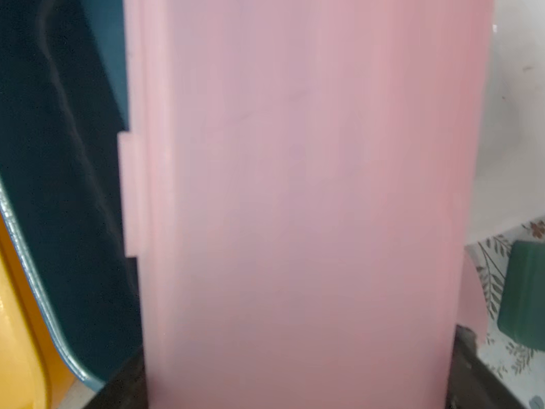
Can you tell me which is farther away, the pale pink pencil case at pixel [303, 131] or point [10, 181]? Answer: point [10, 181]
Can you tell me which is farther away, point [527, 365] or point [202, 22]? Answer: point [527, 365]
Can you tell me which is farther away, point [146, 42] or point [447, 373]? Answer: point [447, 373]
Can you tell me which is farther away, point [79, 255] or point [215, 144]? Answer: point [79, 255]
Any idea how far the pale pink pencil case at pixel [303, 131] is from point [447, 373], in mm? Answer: 64 mm
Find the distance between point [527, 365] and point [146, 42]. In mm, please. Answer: 331 mm
